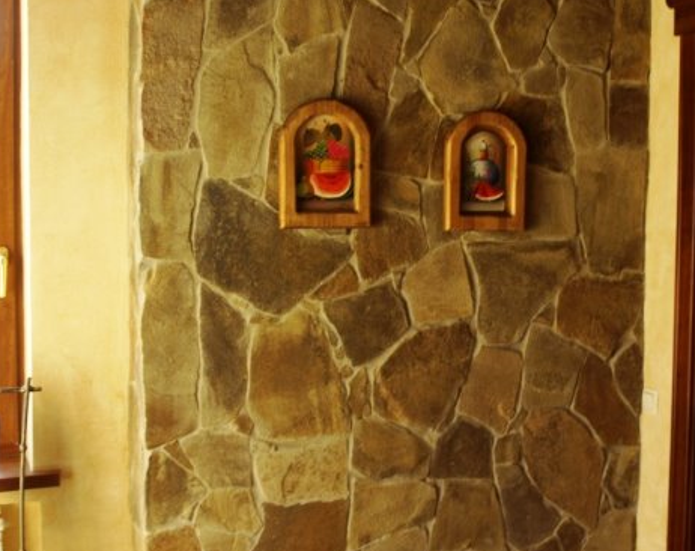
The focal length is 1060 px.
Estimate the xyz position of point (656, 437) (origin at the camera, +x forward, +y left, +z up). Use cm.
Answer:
(367, -109, -57)

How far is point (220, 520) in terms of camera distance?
329cm

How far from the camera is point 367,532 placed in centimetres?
345

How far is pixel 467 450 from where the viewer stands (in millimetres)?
3552

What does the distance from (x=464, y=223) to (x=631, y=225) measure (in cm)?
68

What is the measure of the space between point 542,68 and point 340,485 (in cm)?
154

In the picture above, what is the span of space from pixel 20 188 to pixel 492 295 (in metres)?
1.58

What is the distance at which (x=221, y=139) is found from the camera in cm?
323

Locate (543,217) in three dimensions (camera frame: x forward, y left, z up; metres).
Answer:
(3.61, -0.67, 0.20)

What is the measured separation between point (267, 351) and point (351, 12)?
108cm

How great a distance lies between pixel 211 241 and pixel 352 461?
2.73 feet

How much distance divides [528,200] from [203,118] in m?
1.13

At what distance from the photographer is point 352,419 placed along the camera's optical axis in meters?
3.40

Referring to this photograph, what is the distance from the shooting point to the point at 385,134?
3.39 meters

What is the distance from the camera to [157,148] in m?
3.18

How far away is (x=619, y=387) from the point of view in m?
3.73

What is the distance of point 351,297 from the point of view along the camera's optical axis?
338 cm

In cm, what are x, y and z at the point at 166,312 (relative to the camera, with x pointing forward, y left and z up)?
(322, 53, -11)
